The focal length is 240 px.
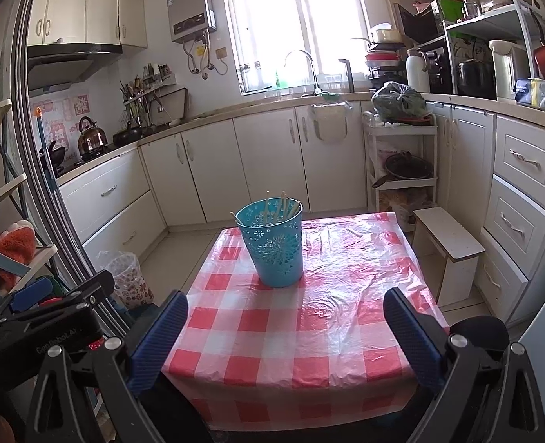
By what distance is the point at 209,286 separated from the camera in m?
0.540

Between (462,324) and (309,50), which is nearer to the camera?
(462,324)

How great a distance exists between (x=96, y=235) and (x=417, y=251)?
1.702m

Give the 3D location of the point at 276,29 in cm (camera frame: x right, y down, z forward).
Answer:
(0.5, -151.8, 145.8)

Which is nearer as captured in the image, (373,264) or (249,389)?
(249,389)

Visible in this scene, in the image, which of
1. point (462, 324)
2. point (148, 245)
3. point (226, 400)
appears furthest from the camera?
point (148, 245)

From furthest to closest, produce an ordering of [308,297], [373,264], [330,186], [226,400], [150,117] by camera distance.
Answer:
[150,117] > [330,186] > [373,264] > [308,297] > [226,400]

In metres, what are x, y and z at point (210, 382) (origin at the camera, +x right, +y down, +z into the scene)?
(-0.106, 0.263, 0.322)

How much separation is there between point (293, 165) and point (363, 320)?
1143 mm

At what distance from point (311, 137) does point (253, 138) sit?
338mm

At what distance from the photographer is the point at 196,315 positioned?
46.1 cm

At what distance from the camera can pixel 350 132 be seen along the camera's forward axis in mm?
1242

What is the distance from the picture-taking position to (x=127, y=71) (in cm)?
162.7

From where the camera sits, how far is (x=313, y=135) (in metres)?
1.293

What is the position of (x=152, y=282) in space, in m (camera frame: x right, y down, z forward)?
(-0.736, 0.369, 1.310)

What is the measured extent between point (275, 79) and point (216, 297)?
1.738 meters

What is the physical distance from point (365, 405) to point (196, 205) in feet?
5.194

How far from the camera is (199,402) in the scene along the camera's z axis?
1.096 ft

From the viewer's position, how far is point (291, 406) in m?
0.313

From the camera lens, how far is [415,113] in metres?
0.889

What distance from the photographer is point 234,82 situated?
5.511 feet

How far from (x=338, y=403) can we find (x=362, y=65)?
6.628 ft

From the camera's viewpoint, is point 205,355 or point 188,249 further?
point 188,249
